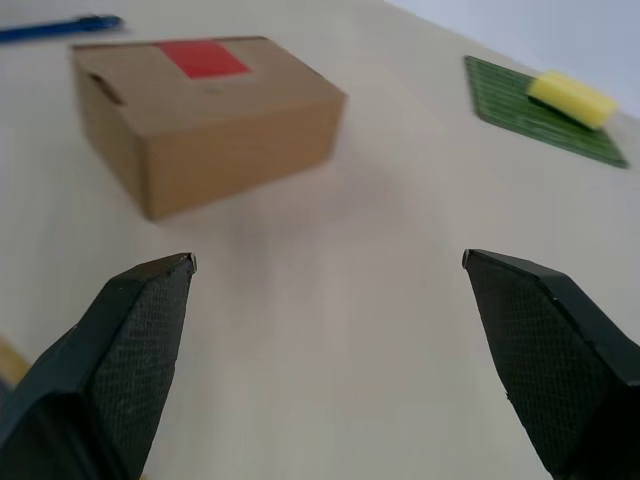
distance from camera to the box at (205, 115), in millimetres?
About 210 millimetres
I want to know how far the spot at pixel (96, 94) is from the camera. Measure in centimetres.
About 21.3 centimetres
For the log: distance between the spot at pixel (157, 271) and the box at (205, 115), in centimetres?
About 15.0 centimetres
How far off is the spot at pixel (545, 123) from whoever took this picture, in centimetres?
About 50.0 centimetres
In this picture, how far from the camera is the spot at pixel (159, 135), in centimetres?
About 19.3 centimetres
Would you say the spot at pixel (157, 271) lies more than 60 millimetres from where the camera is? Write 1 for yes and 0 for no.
1
